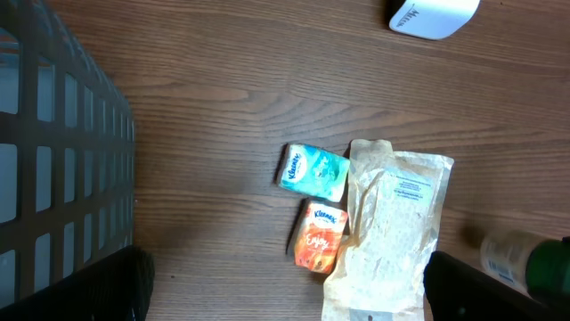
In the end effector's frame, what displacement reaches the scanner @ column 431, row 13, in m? 0.169 m right, 0.079 m up and 0.306 m forward.
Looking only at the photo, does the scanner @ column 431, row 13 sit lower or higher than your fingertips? Higher.
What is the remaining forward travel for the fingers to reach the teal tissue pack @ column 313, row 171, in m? Approximately 0.218 m.
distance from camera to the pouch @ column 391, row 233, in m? Approximately 0.339 m.
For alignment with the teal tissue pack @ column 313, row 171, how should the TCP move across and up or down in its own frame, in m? 0.031 m right and 0.082 m down.
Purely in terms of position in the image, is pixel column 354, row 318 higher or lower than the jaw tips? Lower.
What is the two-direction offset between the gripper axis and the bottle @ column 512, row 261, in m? 0.261 m right and 0.177 m down.
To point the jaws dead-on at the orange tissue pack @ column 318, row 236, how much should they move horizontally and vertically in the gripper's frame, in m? 0.036 m right and 0.152 m down.
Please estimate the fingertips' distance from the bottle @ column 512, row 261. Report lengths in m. Approximately 0.361 m.
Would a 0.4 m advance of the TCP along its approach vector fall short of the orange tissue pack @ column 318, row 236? No.
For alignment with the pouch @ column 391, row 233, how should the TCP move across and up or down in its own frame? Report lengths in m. 0.123 m right and 0.152 m down.
